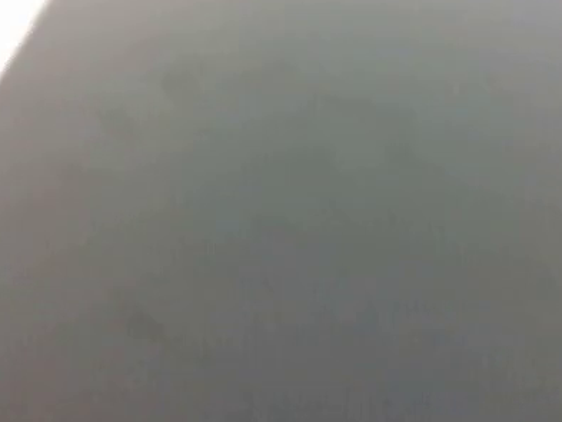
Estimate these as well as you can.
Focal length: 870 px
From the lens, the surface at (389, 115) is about 31.0 centimeters away.
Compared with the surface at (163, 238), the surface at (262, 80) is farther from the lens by 7.2 centimeters.
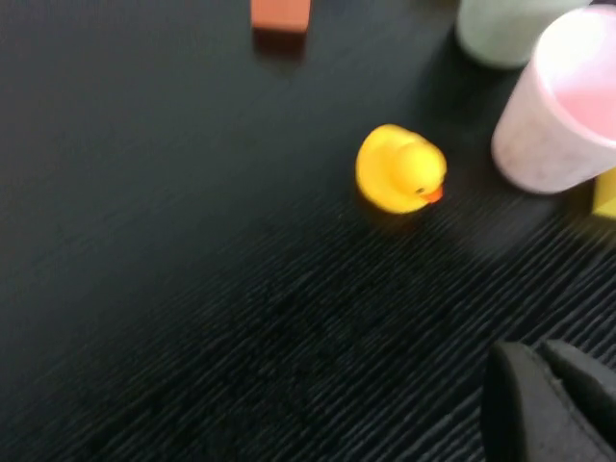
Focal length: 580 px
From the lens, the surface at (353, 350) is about 30.9 centimeters away.
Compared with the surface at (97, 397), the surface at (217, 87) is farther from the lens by 7.4 centimeters.
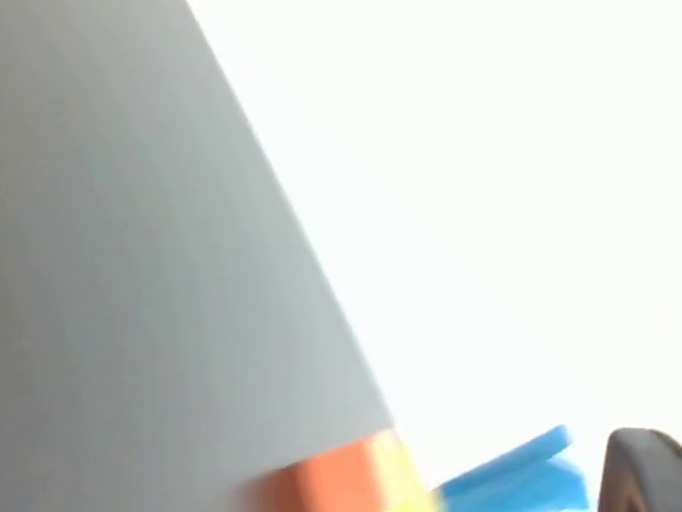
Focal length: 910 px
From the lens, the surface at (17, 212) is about 24.4 centimeters away.
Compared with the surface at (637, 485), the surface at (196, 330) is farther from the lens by 23.7 centimeters.
